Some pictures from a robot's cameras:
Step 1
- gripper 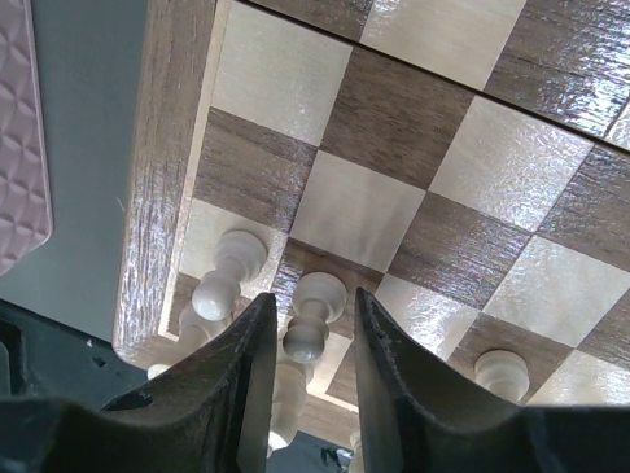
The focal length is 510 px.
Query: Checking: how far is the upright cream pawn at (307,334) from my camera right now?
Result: approx. 13.8 centimeters
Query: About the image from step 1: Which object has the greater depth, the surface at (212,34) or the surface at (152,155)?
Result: the surface at (152,155)
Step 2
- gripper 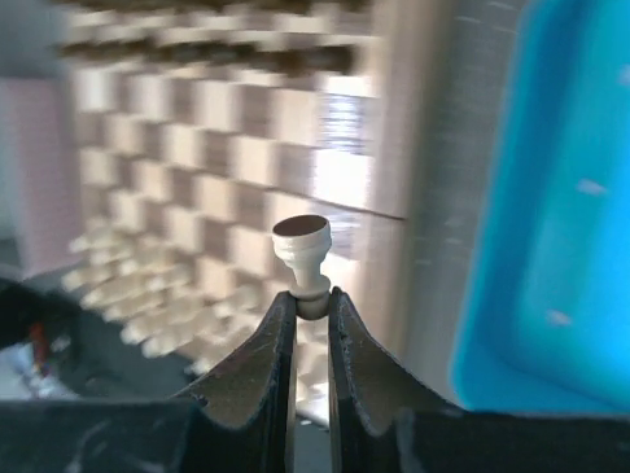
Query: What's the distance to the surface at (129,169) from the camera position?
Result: approx. 37.4 centimeters
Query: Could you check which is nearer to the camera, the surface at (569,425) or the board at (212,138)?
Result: the surface at (569,425)
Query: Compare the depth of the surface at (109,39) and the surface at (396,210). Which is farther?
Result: the surface at (109,39)
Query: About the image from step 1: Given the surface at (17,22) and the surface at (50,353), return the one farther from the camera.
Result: the surface at (50,353)
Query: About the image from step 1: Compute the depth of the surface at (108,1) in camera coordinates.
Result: approx. 15.1 centimeters
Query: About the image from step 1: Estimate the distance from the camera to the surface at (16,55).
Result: approx. 15.7 centimeters
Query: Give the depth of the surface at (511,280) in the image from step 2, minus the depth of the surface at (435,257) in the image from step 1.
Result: 11.4 centimeters
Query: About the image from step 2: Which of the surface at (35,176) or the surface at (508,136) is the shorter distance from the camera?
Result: the surface at (508,136)
